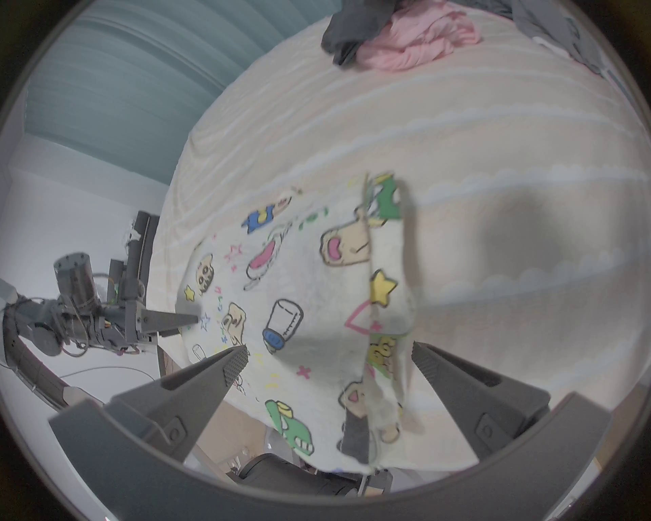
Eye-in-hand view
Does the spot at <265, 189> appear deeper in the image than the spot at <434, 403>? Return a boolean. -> true
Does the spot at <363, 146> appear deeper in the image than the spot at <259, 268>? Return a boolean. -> true
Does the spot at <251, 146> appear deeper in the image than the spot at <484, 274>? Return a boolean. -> true
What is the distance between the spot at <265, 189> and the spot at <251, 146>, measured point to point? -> 14.4 cm
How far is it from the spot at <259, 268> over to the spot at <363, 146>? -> 15.4 cm
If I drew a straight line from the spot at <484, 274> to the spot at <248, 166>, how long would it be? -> 34.3 cm
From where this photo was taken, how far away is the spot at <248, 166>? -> 26.6 cm
